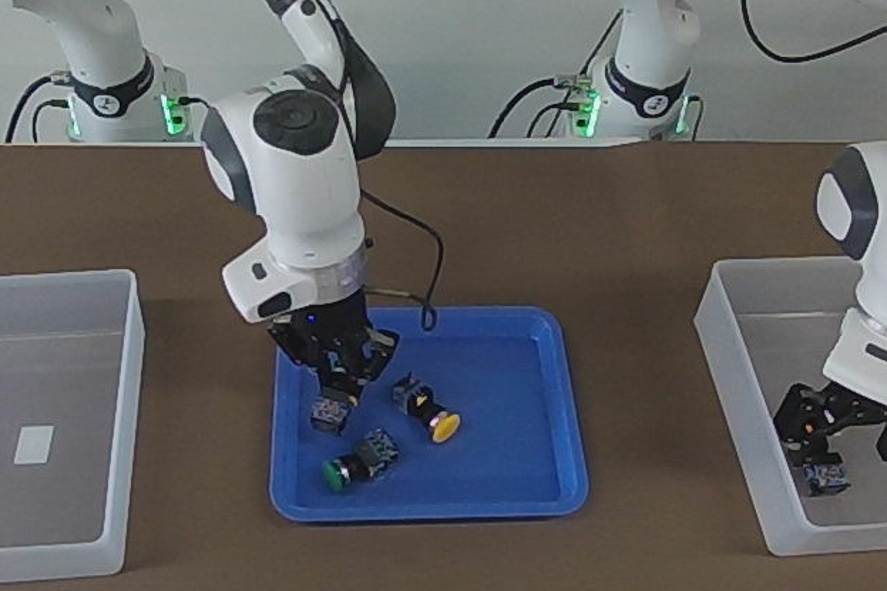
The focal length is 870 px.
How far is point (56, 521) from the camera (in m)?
0.91
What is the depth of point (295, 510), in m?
0.90
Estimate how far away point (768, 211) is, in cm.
117.8
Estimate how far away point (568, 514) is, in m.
0.92
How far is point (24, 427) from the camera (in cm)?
96.9
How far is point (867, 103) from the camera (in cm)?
205.6
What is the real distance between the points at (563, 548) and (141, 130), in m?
0.88
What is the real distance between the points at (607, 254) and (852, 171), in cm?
40.4
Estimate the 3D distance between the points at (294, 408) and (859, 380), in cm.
55.9
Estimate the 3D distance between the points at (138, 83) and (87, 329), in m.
0.43
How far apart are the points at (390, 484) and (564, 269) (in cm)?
37.6
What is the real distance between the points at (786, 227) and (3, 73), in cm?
157.6
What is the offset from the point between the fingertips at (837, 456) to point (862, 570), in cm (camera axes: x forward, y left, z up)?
-0.2, -2.4, -11.7
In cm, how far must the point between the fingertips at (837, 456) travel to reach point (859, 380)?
20.7
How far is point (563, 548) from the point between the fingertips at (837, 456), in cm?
29.8
